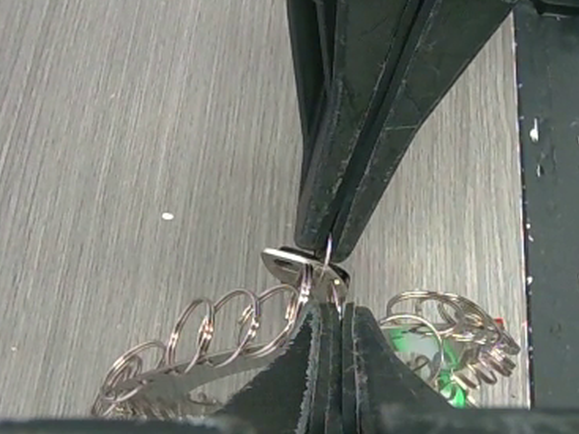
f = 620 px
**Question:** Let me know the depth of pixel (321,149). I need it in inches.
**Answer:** 5.8 inches

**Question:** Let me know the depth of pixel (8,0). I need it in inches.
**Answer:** 15.3 inches

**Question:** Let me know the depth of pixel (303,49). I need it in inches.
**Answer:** 6.9 inches

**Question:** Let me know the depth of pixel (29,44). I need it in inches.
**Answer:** 14.8 inches

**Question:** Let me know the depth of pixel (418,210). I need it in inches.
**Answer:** 12.9 inches

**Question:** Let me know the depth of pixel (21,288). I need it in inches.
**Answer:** 12.4 inches

